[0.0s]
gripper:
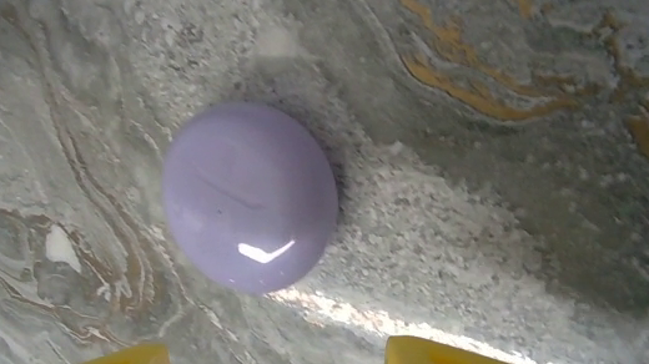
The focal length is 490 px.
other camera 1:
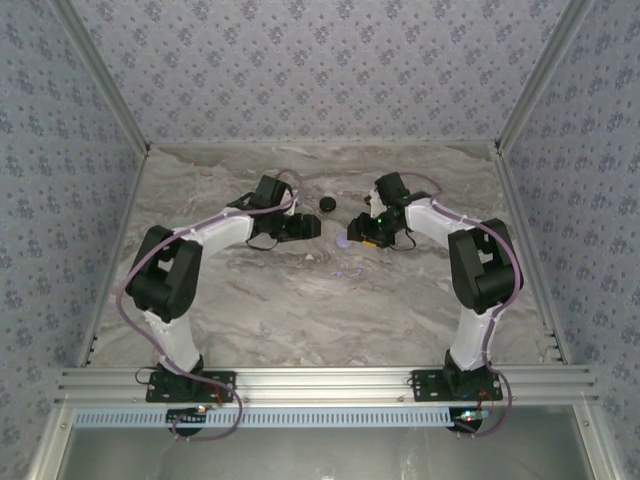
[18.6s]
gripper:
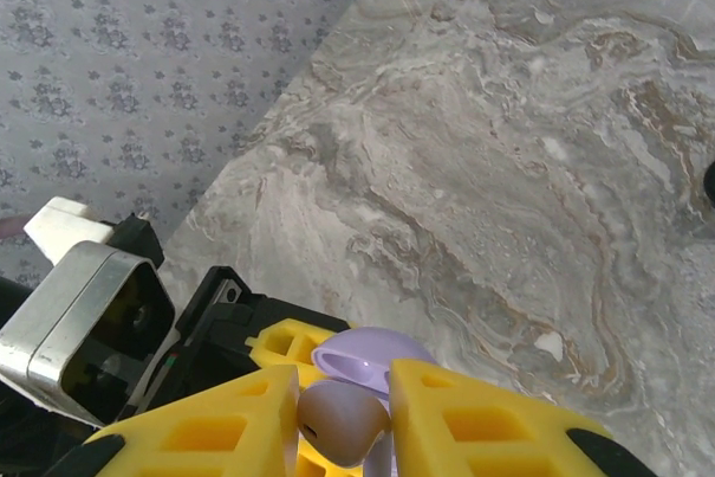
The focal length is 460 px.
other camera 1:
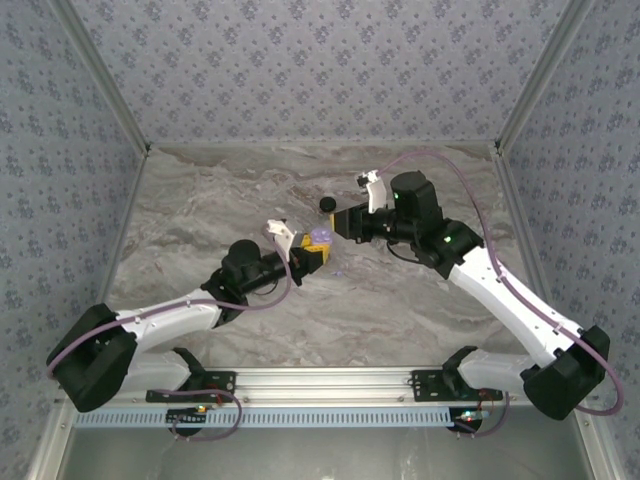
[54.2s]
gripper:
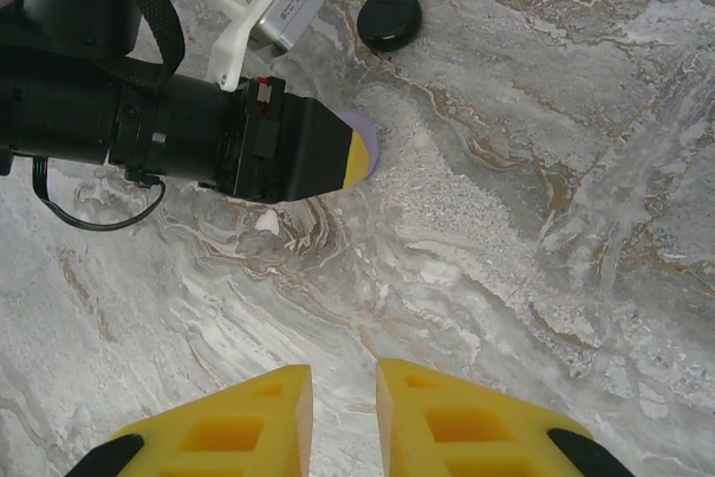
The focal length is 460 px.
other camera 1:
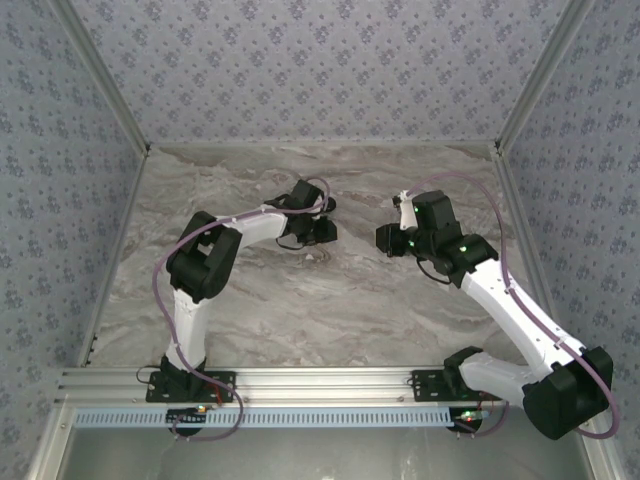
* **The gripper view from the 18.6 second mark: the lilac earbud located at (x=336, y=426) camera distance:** 8.5 cm
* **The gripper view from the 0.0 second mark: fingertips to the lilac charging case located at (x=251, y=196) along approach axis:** 3.1 cm
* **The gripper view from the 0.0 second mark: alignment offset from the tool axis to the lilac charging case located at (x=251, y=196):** 0.5 cm left, 2.0 cm up
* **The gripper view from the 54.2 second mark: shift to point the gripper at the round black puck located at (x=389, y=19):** 3.7 cm right, 5.3 cm up
